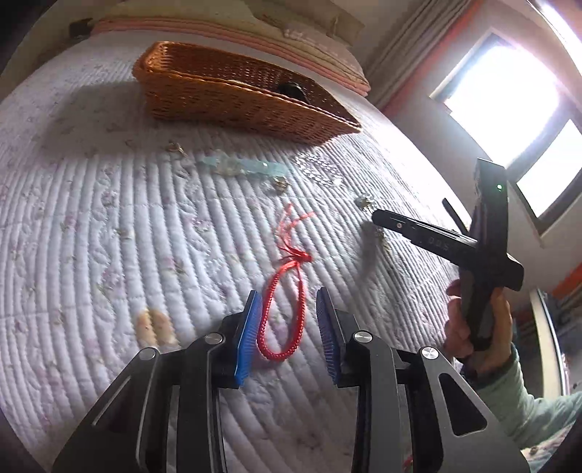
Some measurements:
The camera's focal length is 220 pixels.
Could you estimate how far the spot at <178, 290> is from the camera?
112 millimeters
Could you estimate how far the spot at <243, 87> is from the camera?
165 millimeters
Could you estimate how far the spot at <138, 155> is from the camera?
145 millimeters
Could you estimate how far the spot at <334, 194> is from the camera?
249 millimeters
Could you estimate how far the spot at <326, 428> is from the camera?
102 millimeters
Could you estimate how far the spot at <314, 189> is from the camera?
236 millimeters
